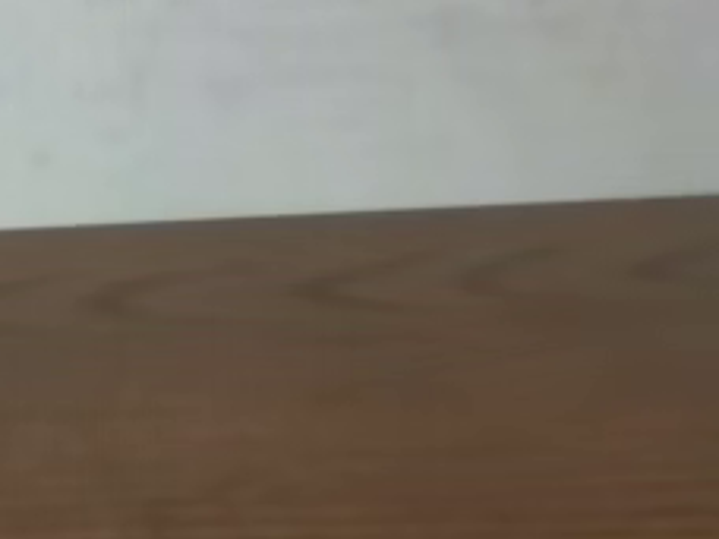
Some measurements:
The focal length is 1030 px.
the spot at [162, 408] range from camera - 43.7cm
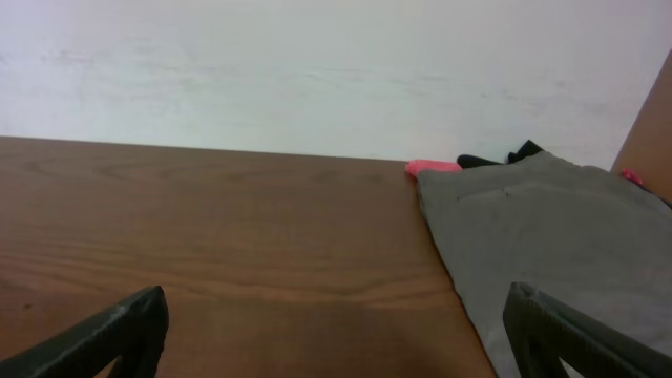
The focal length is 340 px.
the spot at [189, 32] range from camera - 52.1cm
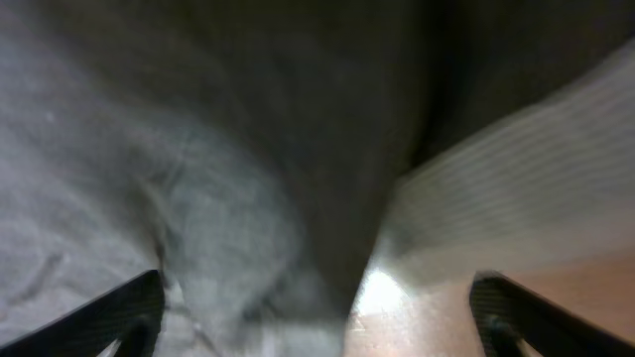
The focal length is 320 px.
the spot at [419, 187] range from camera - 8.5cm
